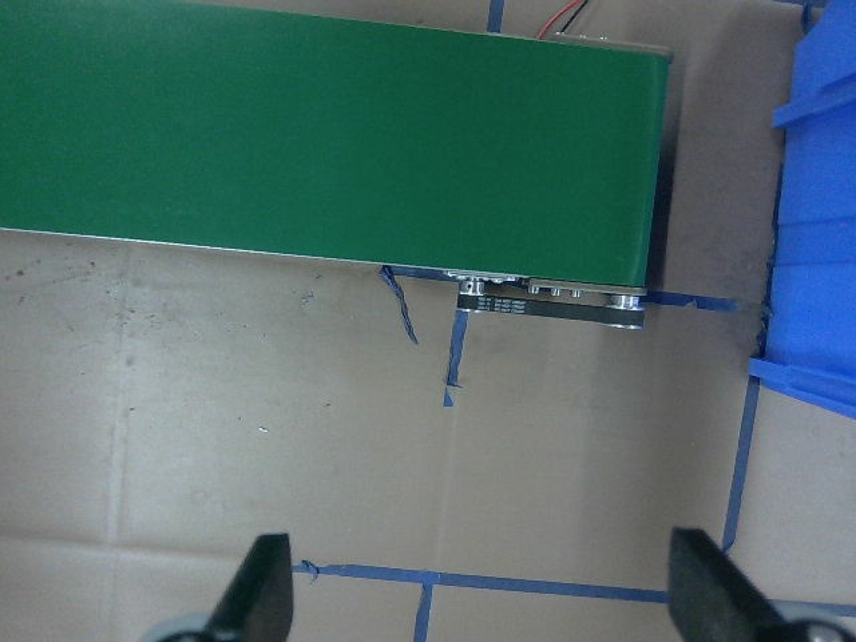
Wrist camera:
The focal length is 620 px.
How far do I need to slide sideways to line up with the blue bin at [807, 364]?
right: 25 cm

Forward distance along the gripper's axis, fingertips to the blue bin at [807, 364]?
27 cm

